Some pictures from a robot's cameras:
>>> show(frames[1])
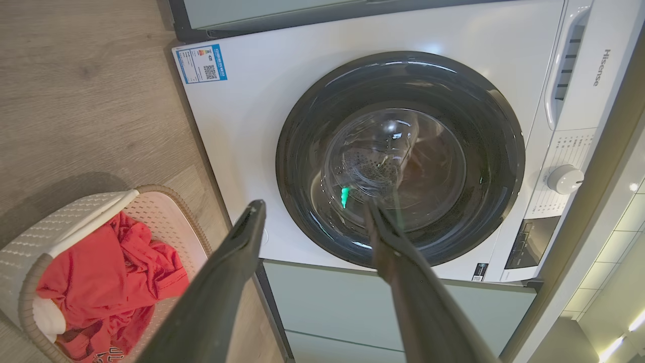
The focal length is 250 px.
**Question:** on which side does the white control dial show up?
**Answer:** Right

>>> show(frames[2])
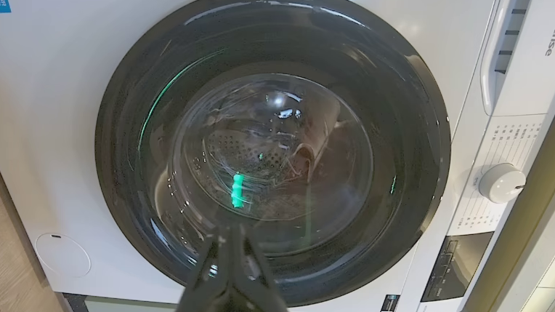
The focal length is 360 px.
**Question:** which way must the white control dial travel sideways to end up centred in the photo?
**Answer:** Left

